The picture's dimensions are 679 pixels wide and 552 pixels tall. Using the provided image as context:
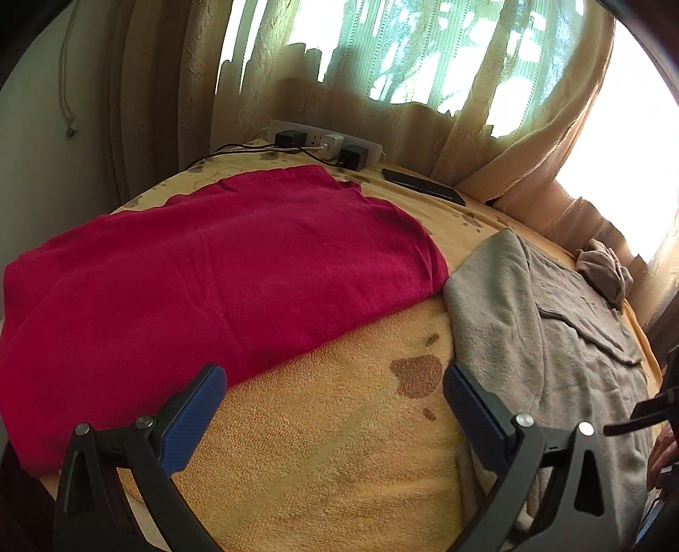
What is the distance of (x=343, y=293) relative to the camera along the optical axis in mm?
173

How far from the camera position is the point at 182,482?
3.22 inches

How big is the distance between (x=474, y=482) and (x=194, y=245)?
9.90 inches

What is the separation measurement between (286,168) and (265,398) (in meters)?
0.284

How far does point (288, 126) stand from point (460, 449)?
57.1 cm

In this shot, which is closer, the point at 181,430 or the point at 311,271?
the point at 181,430

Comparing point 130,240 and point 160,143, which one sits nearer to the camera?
point 130,240

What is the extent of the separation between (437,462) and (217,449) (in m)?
0.118

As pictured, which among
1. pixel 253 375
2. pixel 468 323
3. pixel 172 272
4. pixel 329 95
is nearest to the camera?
pixel 253 375

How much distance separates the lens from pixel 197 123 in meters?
0.486

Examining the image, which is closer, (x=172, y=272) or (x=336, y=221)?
(x=172, y=272)

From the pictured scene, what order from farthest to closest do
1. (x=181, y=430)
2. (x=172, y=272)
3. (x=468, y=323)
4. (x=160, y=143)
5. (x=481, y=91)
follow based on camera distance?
(x=160, y=143)
(x=481, y=91)
(x=468, y=323)
(x=172, y=272)
(x=181, y=430)

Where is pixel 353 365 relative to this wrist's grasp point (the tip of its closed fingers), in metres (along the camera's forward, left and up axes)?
(0.025, -0.012, -0.013)

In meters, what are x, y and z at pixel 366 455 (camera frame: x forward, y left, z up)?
(0.114, -0.017, -0.086)

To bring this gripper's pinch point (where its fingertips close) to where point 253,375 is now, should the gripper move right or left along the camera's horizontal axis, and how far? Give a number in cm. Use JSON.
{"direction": "left", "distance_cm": 4.4}

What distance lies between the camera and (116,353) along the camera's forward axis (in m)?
0.103

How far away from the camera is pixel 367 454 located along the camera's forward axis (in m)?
0.115

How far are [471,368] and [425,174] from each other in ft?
1.617

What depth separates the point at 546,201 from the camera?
43.7 centimetres

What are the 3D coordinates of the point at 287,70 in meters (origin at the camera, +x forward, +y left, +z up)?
(0.432, 0.106, 0.497)

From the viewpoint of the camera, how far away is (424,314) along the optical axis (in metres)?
0.202

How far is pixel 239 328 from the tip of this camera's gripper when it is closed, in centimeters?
5.4

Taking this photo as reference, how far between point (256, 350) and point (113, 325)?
9.5cm

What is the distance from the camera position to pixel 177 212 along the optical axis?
0.212 meters

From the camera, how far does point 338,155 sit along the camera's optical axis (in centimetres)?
43.2

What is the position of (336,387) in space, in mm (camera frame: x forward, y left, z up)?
(142, -2, -57)

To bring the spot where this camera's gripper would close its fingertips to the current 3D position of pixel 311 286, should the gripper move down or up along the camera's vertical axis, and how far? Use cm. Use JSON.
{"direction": "up", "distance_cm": 3.6}
